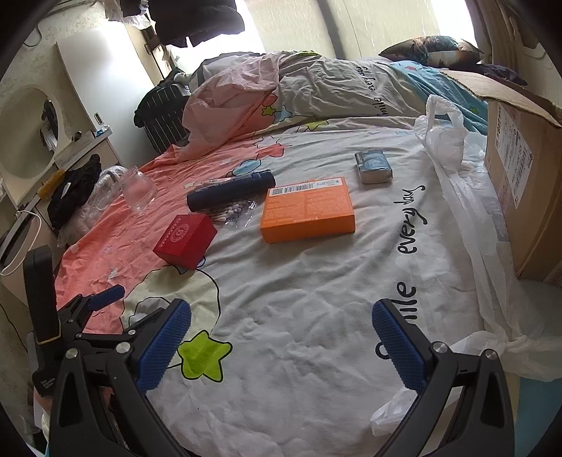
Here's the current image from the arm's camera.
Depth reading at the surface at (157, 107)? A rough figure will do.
781 millimeters.
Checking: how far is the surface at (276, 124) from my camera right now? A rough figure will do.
510 millimeters.
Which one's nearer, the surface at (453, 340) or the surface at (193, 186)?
The surface at (453, 340).
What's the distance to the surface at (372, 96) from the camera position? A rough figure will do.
401 millimeters.
